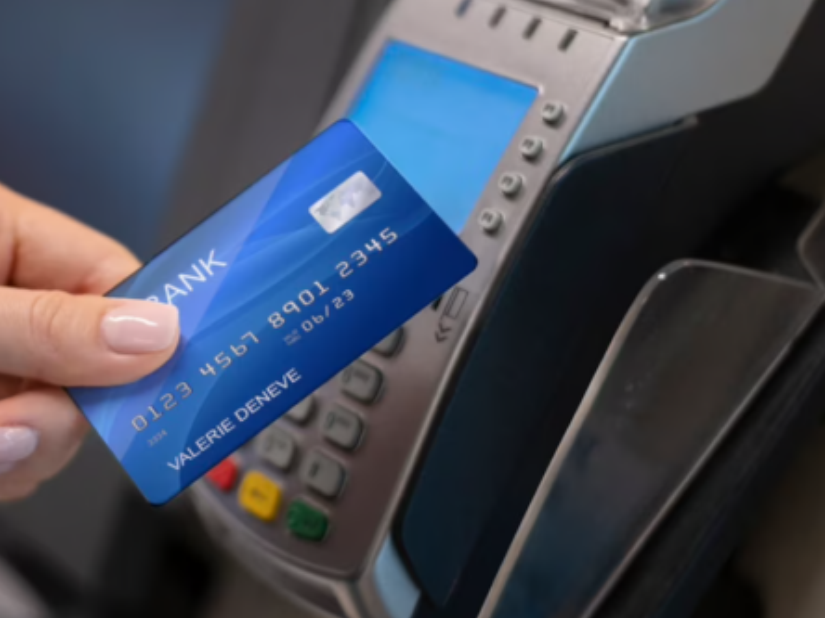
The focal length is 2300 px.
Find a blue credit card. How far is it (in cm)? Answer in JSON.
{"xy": [274, 305], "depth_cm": 45.3}
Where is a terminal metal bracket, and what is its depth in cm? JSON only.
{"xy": [640, 450], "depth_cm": 45.8}
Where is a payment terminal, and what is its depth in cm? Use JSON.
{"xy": [591, 275], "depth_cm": 45.5}
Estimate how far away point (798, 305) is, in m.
0.456
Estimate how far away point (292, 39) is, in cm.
56.6
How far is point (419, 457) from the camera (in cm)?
45.1
